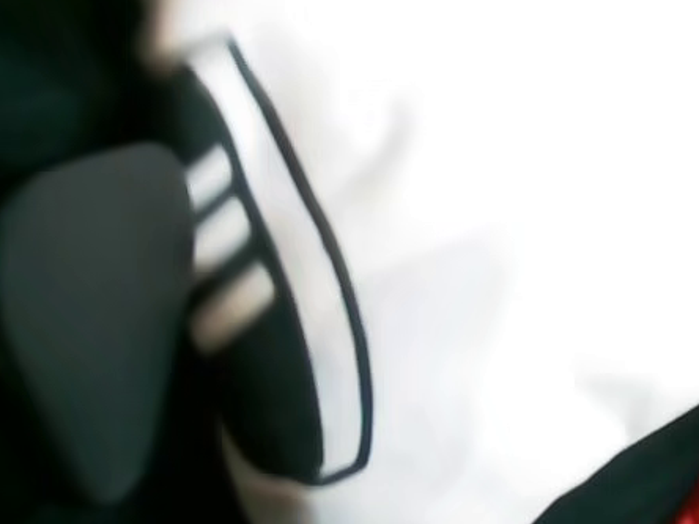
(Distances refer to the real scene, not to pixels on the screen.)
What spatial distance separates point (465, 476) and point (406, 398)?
0.021 metres

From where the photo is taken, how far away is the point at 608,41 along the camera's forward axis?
172 mm

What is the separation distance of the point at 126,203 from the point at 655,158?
0.131m

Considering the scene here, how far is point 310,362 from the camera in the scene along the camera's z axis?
144mm

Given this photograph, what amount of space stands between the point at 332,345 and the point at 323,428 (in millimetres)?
14

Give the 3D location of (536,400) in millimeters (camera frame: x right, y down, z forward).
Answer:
(39, 29, 174)

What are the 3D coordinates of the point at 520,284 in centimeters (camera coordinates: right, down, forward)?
(3.4, 0.4, 16.8)

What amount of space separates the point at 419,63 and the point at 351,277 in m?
0.039

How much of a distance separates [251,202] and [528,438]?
7.7 centimetres

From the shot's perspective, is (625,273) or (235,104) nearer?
(235,104)

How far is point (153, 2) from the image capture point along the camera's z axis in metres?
0.127

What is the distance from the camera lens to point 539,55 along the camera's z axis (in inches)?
6.45

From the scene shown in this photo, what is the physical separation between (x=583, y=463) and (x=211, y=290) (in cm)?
9.8

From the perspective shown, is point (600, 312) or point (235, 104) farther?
point (600, 312)

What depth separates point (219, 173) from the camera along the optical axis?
5.29 inches

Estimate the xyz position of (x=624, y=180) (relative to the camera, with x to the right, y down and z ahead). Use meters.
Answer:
(0.061, -0.018, 0.182)

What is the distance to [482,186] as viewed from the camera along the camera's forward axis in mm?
161

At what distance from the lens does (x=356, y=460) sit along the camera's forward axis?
0.486 ft

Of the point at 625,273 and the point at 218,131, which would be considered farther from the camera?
the point at 625,273

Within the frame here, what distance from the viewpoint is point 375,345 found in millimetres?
150

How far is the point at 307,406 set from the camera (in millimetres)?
144
